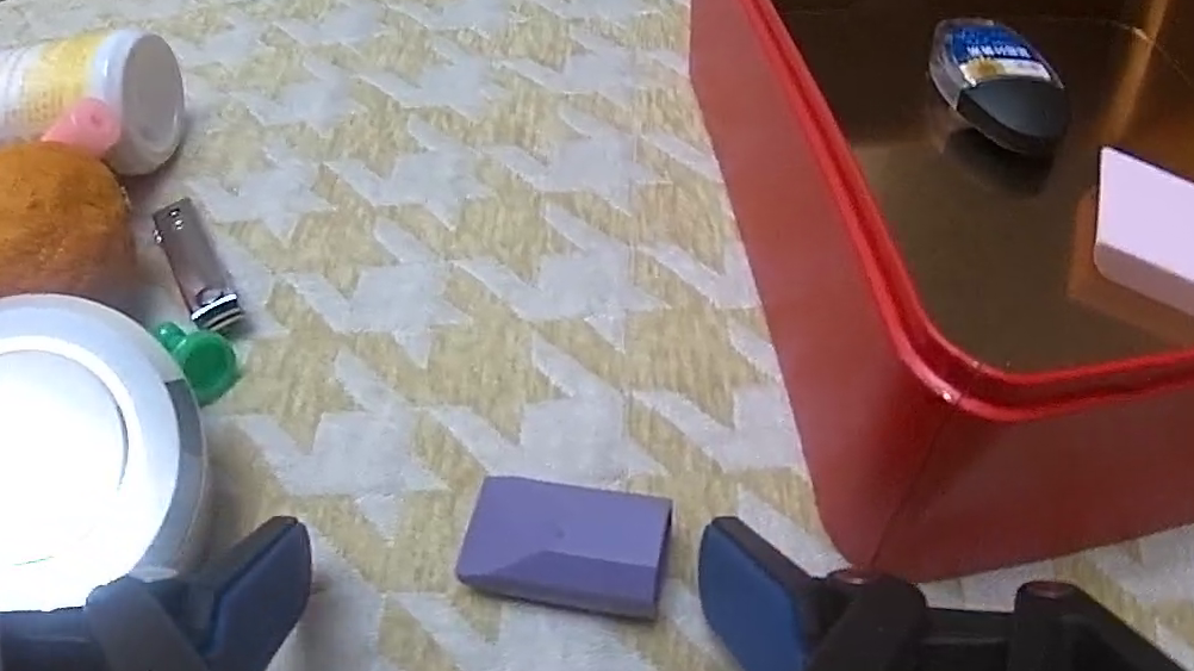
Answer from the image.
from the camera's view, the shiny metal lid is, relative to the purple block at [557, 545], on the left.
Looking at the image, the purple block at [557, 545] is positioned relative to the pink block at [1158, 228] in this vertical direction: down.
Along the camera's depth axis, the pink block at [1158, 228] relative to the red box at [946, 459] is farther.
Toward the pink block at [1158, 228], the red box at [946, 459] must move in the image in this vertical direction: up.
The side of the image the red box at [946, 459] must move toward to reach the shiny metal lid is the left.
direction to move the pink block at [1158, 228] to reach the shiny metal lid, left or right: left
